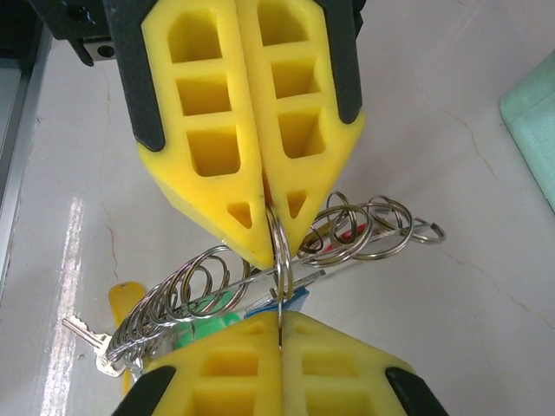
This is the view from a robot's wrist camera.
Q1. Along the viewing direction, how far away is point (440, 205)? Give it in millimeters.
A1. I'd say 312 mm.

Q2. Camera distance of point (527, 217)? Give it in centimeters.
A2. Point (527, 217) sits about 32.5 cm away.

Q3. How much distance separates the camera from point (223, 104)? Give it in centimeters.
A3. The camera is 7.9 cm from point (223, 104).

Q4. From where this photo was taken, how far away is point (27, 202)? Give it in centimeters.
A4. Maybe 24.8 cm.

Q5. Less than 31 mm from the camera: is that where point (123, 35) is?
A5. no

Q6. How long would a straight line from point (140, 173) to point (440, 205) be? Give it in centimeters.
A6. Somewhere around 26.4 cm.

